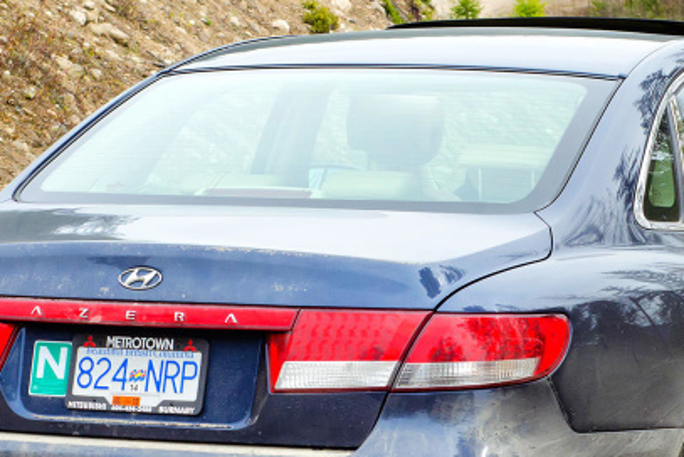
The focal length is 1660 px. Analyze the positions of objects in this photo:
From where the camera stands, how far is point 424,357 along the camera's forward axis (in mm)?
3345

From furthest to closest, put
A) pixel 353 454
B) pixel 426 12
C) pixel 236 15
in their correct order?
pixel 426 12 → pixel 236 15 → pixel 353 454

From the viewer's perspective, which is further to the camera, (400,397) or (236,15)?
(236,15)

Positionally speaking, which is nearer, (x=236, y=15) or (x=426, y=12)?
(x=236, y=15)

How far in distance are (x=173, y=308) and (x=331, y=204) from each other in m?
0.57

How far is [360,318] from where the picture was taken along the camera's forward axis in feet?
11.1

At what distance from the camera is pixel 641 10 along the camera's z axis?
5233 centimetres

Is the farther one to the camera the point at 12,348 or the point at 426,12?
the point at 426,12

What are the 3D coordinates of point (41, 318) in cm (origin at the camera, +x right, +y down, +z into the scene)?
(-65, 19, 360)

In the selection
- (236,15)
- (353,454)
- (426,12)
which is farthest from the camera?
(426,12)

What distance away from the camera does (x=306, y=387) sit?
3392mm

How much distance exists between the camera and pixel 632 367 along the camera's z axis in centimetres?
361

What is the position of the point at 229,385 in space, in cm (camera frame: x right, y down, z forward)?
(-23, 33, 346)

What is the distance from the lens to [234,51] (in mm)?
4963

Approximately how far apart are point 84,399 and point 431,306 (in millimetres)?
782

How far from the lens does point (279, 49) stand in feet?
15.8

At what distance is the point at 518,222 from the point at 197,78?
4.61 feet

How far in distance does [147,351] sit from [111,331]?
9cm

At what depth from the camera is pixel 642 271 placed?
3778 mm

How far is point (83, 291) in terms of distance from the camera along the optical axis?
358 cm

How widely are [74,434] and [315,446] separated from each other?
1.79ft

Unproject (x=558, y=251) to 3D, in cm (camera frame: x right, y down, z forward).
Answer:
(48, 5, 363)

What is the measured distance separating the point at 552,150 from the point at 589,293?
1.75 ft
